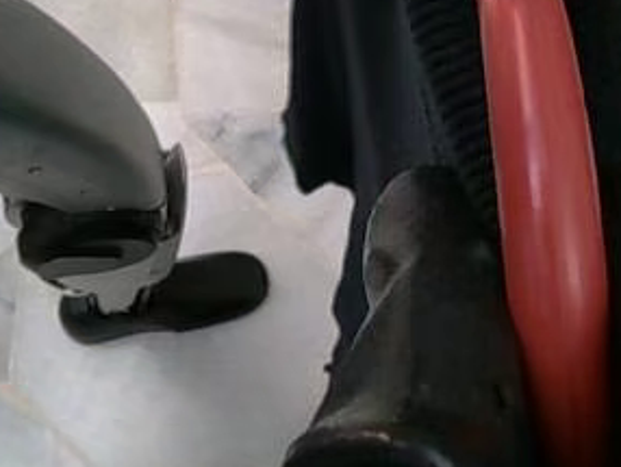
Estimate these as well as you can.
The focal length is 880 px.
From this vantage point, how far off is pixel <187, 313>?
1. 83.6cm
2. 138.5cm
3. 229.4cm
1.
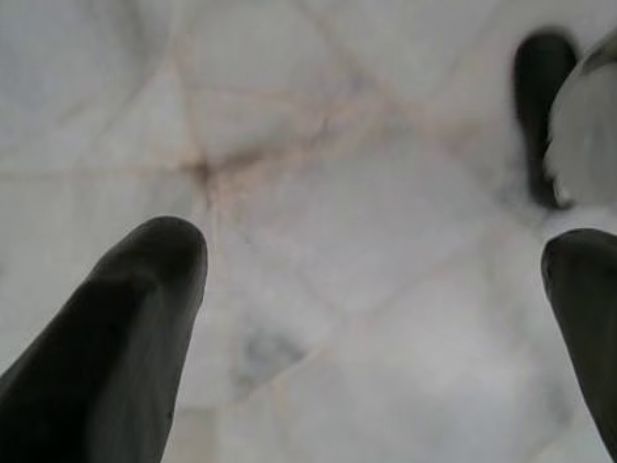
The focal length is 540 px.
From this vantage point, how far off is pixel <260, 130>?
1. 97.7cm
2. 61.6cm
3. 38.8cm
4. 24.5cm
2.
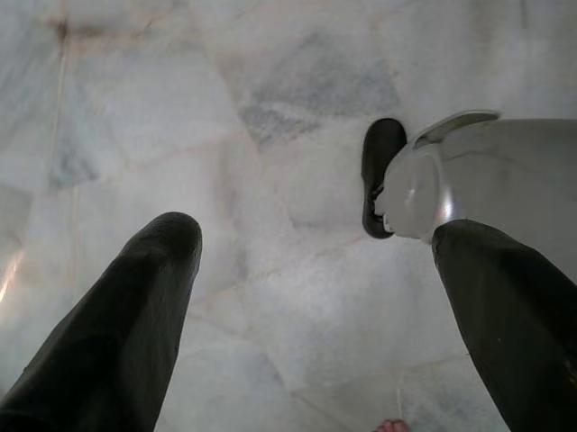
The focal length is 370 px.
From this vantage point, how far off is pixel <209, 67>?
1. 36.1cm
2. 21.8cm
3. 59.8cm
3.
